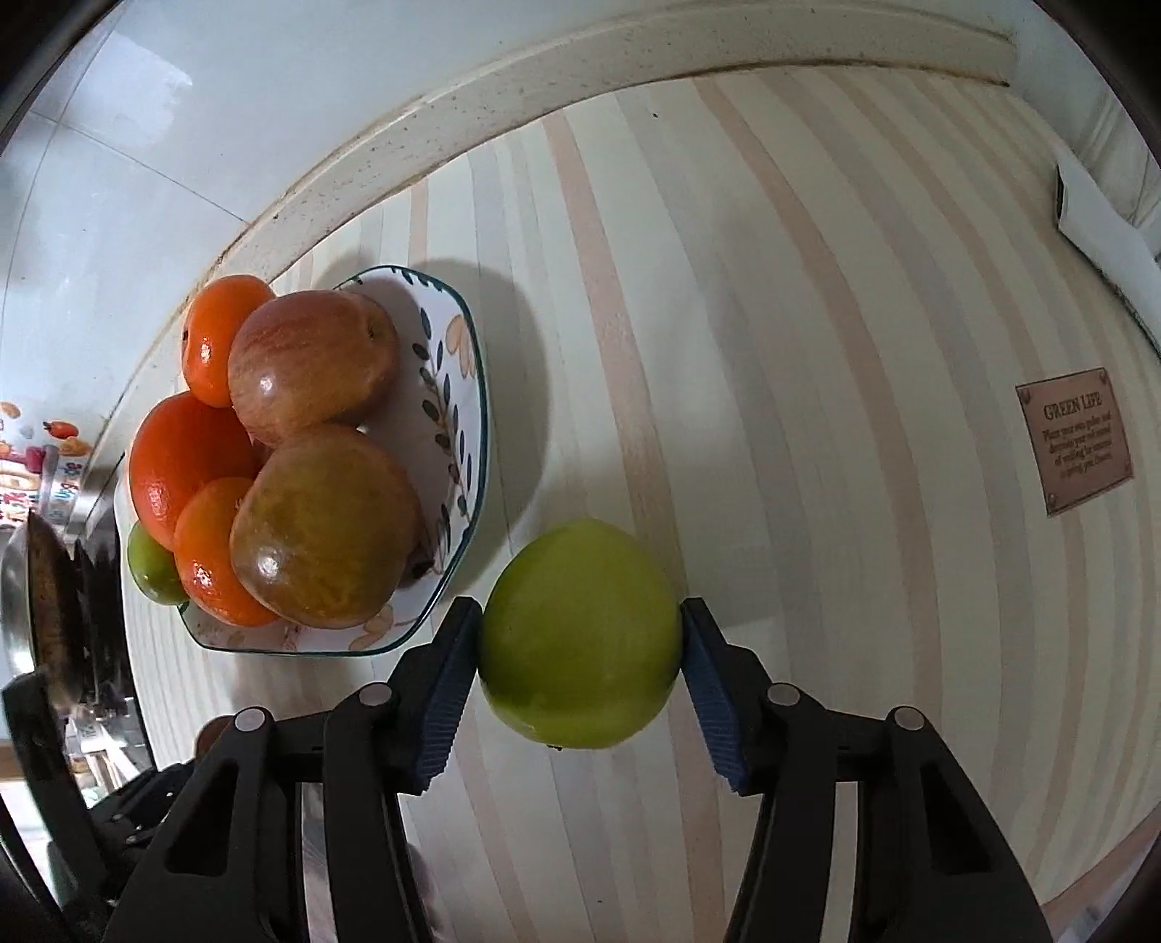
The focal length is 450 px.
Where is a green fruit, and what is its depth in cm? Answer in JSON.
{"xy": [582, 627], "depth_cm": 9.5}
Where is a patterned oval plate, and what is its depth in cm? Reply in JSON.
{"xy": [433, 421], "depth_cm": 16.2}
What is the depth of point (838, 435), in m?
0.124
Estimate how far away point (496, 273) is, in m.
0.174
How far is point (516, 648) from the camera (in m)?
0.097
